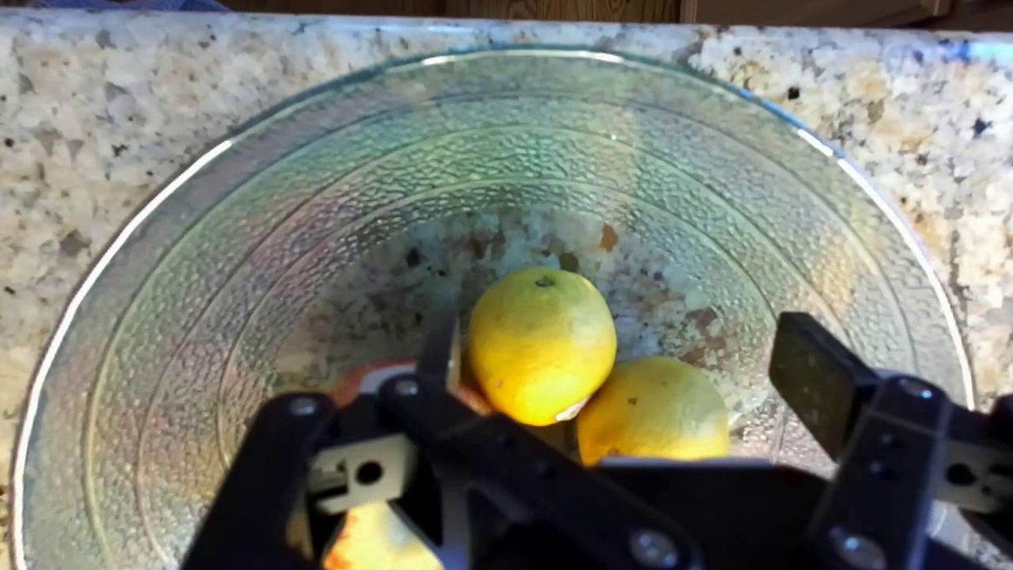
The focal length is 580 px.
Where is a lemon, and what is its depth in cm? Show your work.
Location: (540, 327)
Edges: (542, 267), (542, 425)
Size in pixels = 425 − 267 = 158 px
Physical size ≈ 6.0 cm
Depth = focal length × physical size ÷ size in pixels = 580 × 6.0 ÷ 158 = 22.0 cm
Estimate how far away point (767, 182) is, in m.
0.19
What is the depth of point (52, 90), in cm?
23.3
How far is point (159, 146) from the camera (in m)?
0.24
